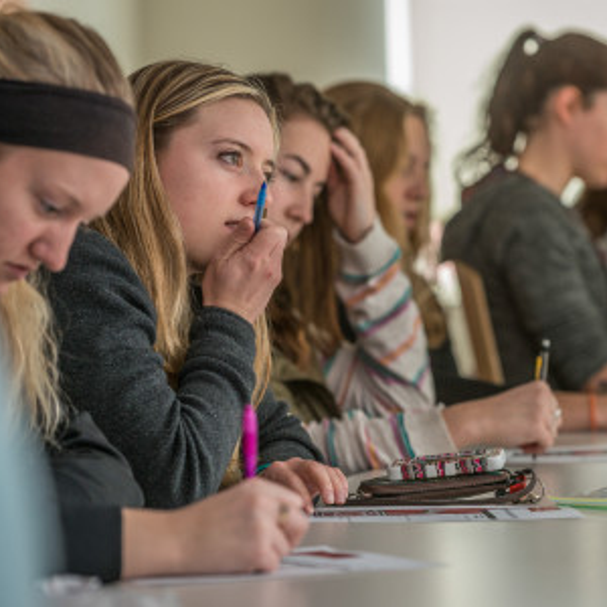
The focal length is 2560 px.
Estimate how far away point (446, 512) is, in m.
2.250
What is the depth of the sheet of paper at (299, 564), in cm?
200.0
